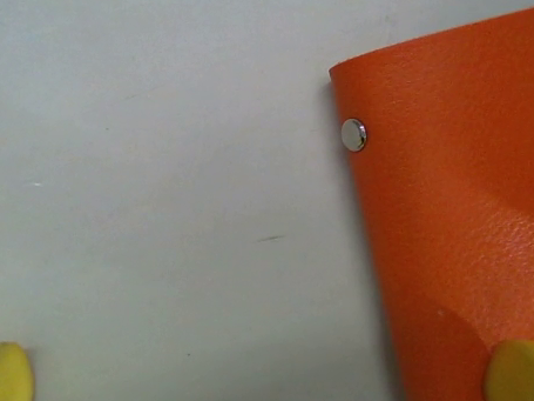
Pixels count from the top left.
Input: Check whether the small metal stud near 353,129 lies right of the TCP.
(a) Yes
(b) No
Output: a
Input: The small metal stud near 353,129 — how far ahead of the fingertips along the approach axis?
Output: 16 mm
